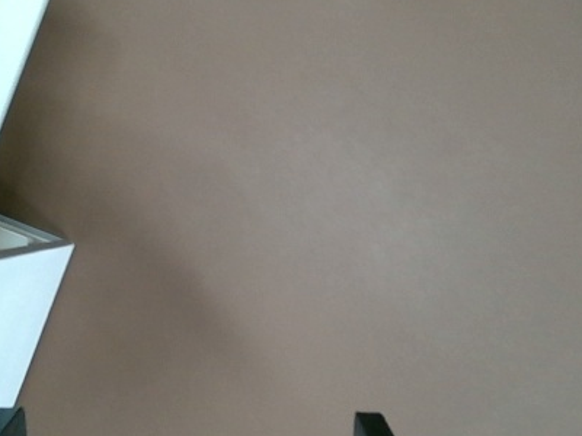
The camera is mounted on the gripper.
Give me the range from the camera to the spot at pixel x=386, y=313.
554 millimeters

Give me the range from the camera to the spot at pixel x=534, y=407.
564 millimeters

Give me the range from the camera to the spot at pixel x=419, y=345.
557 millimeters

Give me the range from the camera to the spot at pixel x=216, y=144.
542 millimeters

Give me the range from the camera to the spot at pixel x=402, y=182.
552 millimeters

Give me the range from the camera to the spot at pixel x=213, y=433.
548 millimeters

